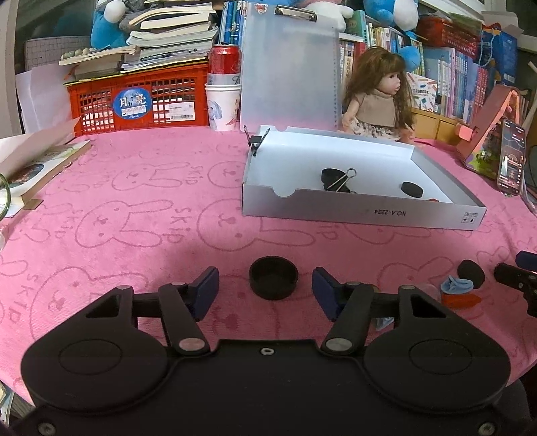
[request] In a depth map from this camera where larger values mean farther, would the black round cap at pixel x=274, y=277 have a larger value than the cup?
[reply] no
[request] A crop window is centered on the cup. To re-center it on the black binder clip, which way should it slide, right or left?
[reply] right
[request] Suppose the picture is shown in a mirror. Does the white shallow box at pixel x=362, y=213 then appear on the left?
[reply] yes
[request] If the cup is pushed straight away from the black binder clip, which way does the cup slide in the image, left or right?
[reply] left
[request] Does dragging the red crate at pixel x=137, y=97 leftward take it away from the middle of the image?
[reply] yes
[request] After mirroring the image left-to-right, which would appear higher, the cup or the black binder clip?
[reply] the cup
